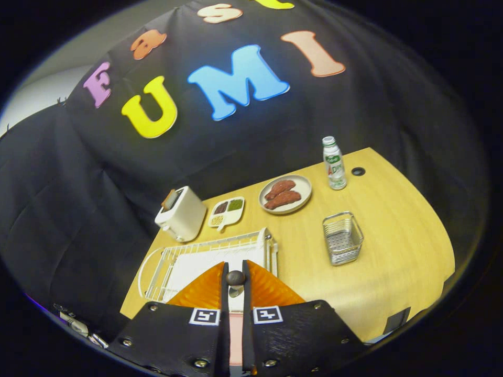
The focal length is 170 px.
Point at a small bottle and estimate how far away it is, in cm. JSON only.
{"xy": [333, 163], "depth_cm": 45.5}
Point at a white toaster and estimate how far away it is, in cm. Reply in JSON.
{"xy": [181, 213], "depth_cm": 63.4}
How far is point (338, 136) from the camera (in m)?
0.614
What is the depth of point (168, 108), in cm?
62.2
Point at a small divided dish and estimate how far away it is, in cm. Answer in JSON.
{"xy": [227, 212], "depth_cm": 70.1}
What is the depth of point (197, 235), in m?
0.685
